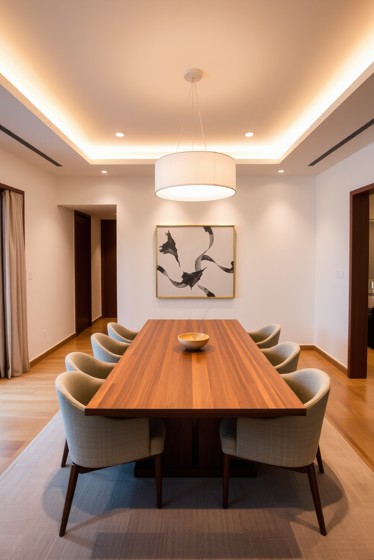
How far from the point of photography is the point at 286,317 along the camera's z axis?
4.91 metres

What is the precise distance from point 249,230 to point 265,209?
0.39 meters

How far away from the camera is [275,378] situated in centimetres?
187

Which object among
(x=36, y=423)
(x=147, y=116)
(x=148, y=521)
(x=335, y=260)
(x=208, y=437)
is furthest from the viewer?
(x=335, y=260)

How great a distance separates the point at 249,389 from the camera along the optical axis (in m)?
1.71

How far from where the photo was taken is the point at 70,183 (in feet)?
16.2

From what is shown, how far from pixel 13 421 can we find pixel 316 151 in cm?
410

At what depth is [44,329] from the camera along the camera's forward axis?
4613 mm

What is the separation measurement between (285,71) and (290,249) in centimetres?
268

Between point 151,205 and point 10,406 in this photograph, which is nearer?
point 10,406

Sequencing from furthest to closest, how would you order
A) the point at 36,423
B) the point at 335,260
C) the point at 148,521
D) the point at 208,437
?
the point at 335,260
the point at 36,423
the point at 208,437
the point at 148,521

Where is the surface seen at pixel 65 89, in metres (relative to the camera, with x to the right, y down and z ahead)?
(-1.08, -1.68, 2.86)

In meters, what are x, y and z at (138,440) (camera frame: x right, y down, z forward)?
(-0.25, 0.85, 1.71)

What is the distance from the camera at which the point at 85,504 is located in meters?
1.86

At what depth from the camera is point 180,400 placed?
157 cm

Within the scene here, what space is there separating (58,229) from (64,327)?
1.58 meters

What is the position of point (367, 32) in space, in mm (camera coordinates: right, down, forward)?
(1180, -1627, 2125)

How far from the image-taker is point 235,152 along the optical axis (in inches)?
175

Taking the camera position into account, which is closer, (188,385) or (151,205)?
(188,385)

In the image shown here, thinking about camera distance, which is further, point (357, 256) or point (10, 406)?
point (357, 256)

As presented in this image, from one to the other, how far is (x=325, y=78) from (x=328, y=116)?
11.6 inches

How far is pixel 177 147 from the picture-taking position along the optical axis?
432 cm

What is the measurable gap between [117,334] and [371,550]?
7.90ft
